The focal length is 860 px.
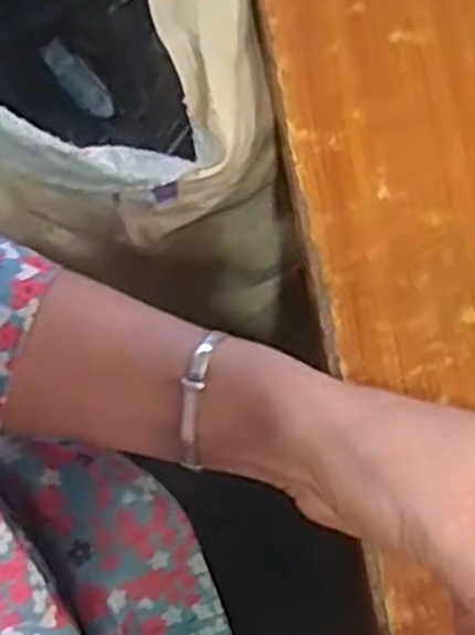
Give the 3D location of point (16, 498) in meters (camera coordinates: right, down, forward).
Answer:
(-0.111, 0.092, 0.435)

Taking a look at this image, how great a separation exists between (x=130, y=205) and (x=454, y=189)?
16.5cm

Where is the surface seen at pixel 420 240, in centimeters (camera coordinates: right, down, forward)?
(9.1, -3.7, 43.1)

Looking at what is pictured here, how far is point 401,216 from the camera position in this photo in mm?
437

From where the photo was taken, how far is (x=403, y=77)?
46.4cm

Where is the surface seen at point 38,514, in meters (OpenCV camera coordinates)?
(-0.100, 0.100, 0.434)

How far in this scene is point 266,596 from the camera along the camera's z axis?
1.765 ft

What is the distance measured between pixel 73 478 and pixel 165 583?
75 millimetres

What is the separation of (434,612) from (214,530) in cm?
20.6

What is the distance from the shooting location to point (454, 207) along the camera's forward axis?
43.8cm

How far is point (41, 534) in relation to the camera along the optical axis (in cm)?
43.1

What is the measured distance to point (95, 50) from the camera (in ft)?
1.923

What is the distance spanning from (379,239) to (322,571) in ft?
0.736

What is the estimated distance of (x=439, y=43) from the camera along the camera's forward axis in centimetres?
47.0

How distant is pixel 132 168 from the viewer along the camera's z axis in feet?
1.399

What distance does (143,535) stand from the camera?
0.440m
